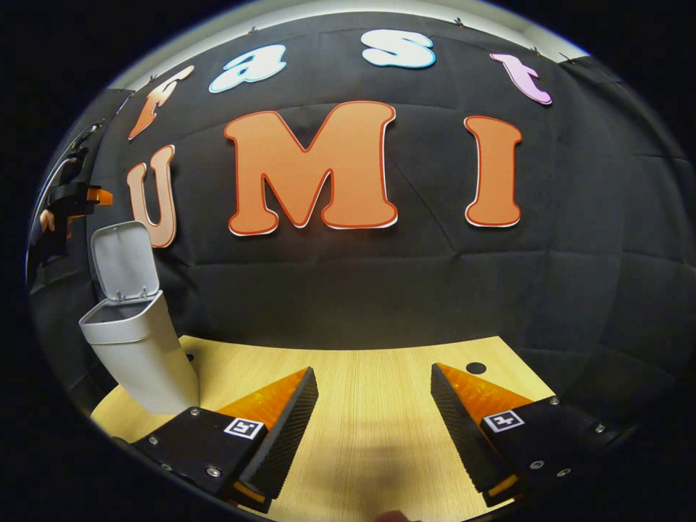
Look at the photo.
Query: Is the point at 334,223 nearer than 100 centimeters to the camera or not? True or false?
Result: true
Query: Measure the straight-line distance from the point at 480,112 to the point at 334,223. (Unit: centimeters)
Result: 48 centimeters
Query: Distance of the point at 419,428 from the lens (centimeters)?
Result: 33 centimeters
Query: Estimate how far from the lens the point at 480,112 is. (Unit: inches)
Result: 15 inches
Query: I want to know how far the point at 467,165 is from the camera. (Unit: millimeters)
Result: 427 millimeters
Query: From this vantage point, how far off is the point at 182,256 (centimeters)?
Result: 51 centimeters
